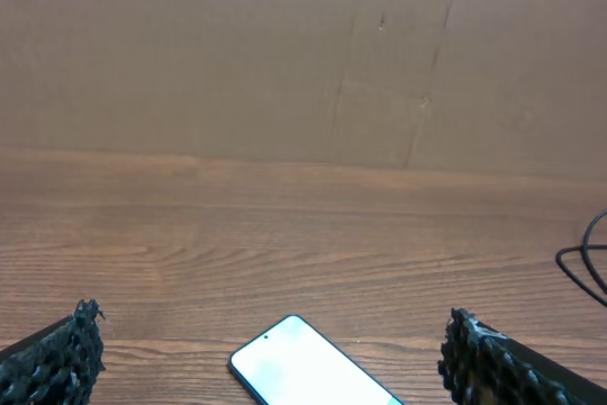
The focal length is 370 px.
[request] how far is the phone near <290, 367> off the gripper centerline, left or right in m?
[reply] right by 0.010
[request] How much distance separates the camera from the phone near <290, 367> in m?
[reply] 0.273
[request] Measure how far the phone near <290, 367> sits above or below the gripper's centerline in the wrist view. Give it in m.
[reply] down by 0.159
